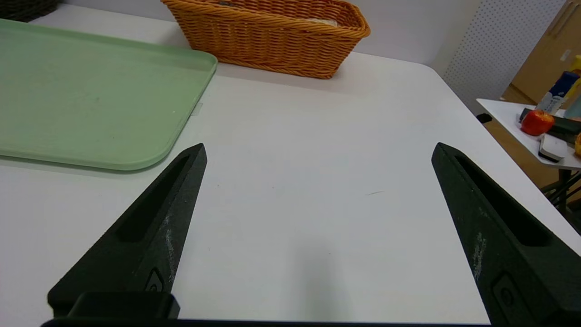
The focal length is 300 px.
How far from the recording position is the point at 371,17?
59.8 cm

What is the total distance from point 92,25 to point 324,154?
492mm

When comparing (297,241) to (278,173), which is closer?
(297,241)

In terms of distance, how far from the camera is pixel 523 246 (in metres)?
0.07

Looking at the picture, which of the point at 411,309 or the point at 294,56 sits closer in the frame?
the point at 411,309

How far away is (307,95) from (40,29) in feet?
1.33

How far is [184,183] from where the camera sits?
10.1cm

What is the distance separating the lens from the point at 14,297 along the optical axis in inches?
6.09

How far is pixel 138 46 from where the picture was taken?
444 millimetres

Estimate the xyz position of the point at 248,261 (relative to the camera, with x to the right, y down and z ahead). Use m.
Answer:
(-0.029, 0.062, 0.195)

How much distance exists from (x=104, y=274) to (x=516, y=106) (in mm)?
1698

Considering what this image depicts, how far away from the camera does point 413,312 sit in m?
0.19

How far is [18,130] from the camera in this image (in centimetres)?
24.9

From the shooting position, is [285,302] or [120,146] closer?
[285,302]

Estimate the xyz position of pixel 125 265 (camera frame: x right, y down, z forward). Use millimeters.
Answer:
(-40, 24, 71)

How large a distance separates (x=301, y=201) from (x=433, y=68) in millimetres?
574

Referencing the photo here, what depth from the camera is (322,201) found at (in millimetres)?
252

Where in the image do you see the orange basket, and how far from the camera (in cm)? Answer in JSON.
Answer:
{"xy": [272, 38], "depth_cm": 42.5}
